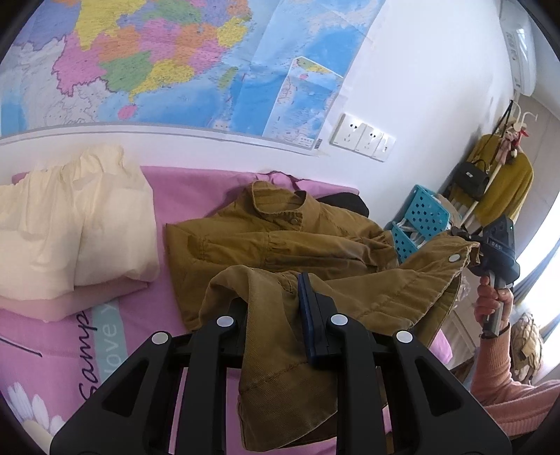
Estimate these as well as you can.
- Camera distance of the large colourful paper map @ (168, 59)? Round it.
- 23 cm
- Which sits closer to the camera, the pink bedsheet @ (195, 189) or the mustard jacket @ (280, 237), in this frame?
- The mustard jacket
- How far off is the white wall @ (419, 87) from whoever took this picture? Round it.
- 42 cm
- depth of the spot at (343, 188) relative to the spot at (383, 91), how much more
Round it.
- 19 cm
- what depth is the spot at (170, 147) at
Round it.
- 35 cm
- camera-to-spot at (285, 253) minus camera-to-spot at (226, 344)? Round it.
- 26 cm
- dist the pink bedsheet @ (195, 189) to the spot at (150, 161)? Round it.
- 11 cm
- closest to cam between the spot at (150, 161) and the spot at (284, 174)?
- The spot at (150, 161)
